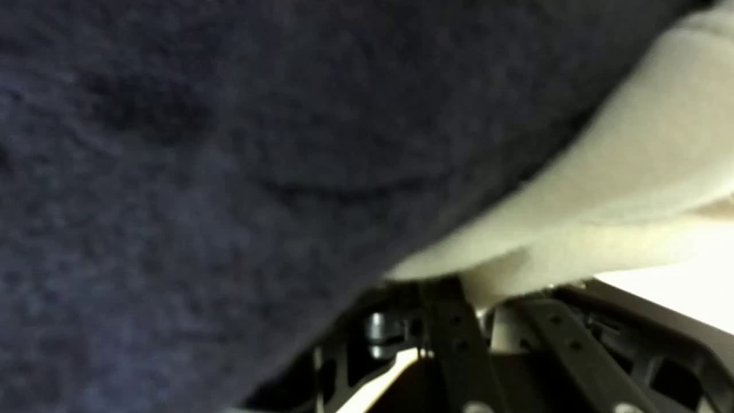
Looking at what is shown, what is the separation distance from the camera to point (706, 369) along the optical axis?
0.093 meters

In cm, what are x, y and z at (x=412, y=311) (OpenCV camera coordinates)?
(1.2, 3.0, 12.1)

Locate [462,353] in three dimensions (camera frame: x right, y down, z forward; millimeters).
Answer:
(19, 30, 86)

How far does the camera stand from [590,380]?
76mm

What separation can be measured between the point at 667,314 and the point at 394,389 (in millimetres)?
72

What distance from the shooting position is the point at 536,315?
9.9 cm

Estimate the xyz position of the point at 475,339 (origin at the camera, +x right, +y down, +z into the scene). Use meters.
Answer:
(0.023, 0.028, 0.091)

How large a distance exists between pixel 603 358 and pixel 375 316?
56mm

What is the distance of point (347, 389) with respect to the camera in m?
0.110

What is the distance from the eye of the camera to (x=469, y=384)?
0.075 metres

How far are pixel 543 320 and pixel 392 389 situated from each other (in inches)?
1.52

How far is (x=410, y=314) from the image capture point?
0.122 meters

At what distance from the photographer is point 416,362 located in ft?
0.304

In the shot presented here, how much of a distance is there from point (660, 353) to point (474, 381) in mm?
57

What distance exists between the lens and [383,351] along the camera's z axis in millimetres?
123

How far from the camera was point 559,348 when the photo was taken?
8.7 centimetres
